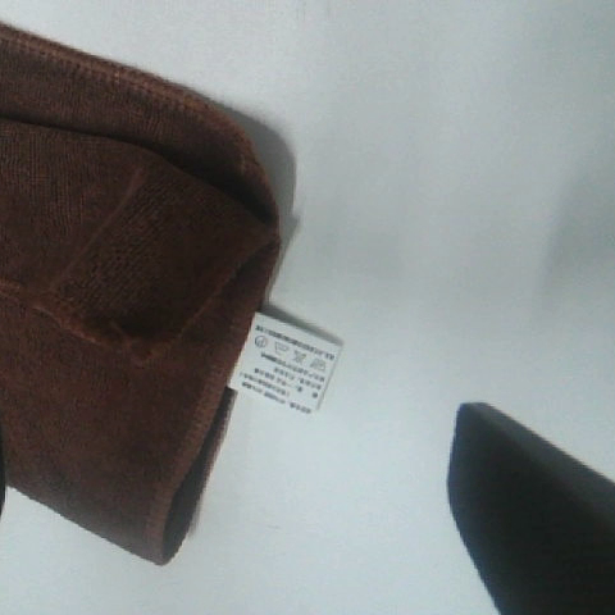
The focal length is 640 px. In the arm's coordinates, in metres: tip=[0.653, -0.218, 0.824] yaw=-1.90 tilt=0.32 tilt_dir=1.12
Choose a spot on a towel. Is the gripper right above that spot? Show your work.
Towel: pixel (46, 224)
Going straight down, the gripper lands at: (302, 309)
Offset right in the image: about -0.082 m
Offset up in the image: about 0.021 m
Image right, in the arm's axes = (cos(yaw), sin(yaw)) = (cos(-1.90), sin(-1.90)) = (-0.323, -0.946)
Image up, in the arm's axes = (-sin(yaw), cos(yaw)) = (0.946, -0.323)
Move = offset right * image right + offset up * image up = -0.082 * (-0.323, -0.946) + 0.021 * (0.946, -0.323) = (0.046, 0.071) m
Goal = tip + move = (0.653, -0.218) + (0.046, 0.071) = (0.699, -0.147) m
Length of the move = sqrt(0.046^2 + 0.071^2) = 0.085 m
Lined up (within 0.02 m)? 0.085 >= 0.02, so no
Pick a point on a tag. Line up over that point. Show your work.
Tag: pixel (285, 364)
Going straight down, the gripper lands at: (302, 309)
Offset right in the image: about -0.005 m
Offset up in the image: about -0.020 m
Image right, in the arm's axes = (cos(yaw), sin(yaw)) = (cos(-1.90), sin(-1.90)) = (-0.323, -0.946)
Image up, in the arm's axes = (-sin(yaw), cos(yaw)) = (0.946, -0.323)
Move = offset right * image right + offset up * image up = -0.005 * (-0.323, -0.946) + (-0.020) * (0.946, -0.323) = (-0.017, 0.011) m
Goal = tip + move = (0.653, -0.218) + (-0.017, 0.011) = (0.636, -0.207) m
Length of the move = sqrt((-0.017)^2 + 0.011^2) = 0.02025 m
Lined up already (within 0.02 m)? 0.02025 >= 0.02, so no
